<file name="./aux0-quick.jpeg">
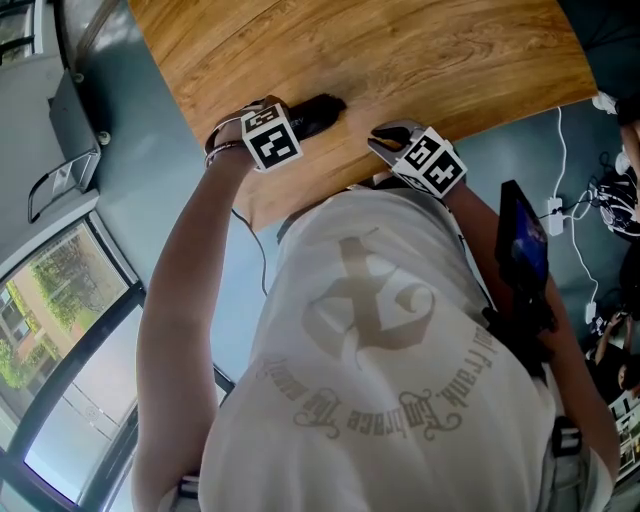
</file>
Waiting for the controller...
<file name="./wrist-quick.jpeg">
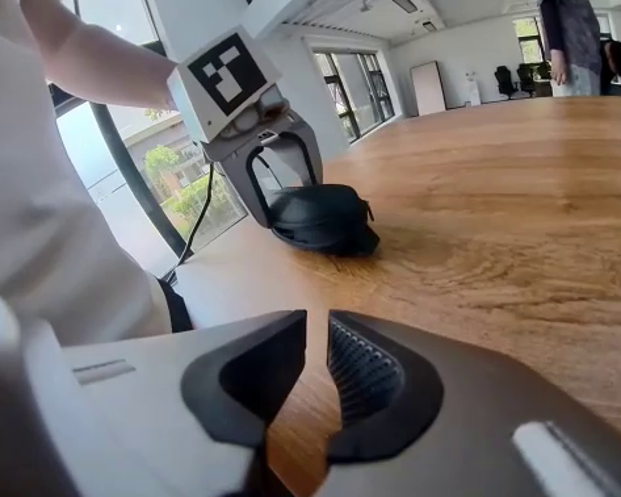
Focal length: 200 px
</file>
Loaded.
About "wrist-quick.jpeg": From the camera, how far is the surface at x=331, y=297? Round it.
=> Close to 17 cm.
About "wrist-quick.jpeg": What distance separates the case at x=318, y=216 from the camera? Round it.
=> Roughly 18 cm.
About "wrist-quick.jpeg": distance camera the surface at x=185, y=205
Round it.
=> 239 cm.
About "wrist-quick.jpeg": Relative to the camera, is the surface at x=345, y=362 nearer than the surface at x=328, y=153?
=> Yes
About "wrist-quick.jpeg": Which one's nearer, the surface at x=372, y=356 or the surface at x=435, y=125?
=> Closer: the surface at x=372, y=356
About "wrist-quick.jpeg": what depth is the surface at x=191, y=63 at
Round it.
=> 10 cm or so.
